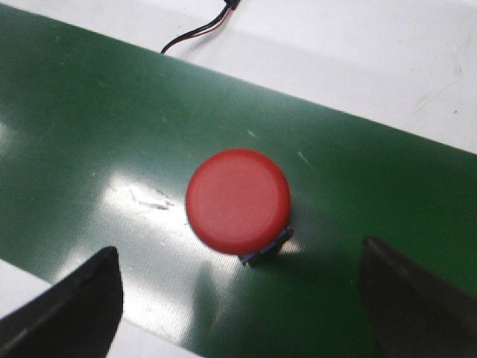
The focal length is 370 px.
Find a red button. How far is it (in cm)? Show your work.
Position in the image: (237, 197)
Endpoints: (185, 202), (290, 202)
Size in the image = 290 - 185 = 105 px
Actual size: about 3.4 cm
Depth = focal length * actual size / size in the image = 370 * 3.4 / 105 = 12.0 cm
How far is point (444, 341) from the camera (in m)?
0.070
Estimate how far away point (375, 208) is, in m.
0.195
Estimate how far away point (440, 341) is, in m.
0.071
